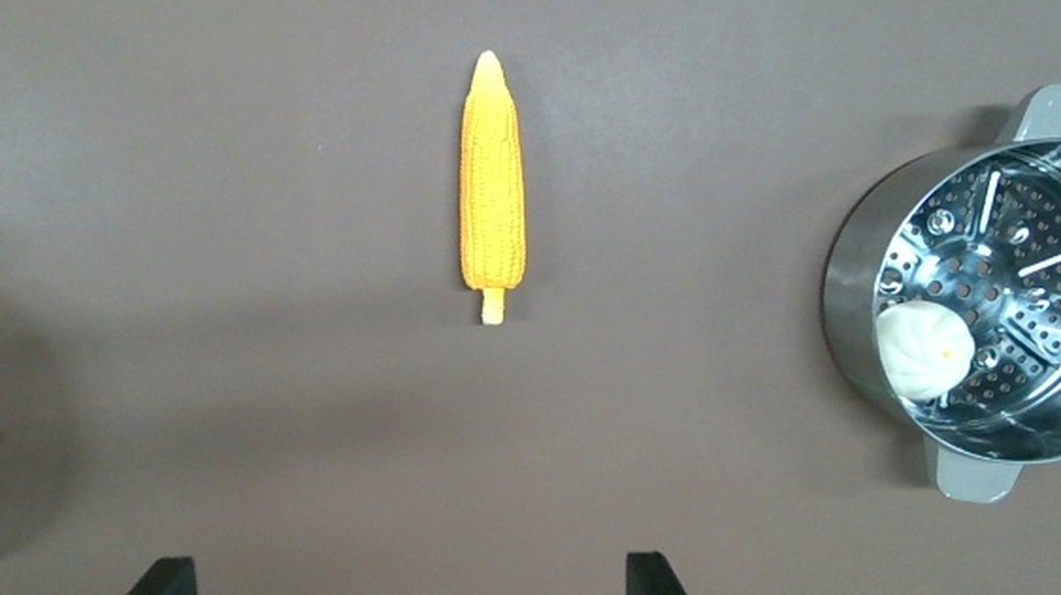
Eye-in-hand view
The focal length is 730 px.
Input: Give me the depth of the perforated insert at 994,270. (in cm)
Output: Approximately 58.9 cm
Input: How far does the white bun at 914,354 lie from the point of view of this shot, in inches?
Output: Approximately 21.8 in
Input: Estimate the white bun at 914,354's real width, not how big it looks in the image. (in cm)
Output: Approximately 7.2 cm
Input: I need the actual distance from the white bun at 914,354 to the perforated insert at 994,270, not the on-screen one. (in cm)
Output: Approximately 11.5 cm
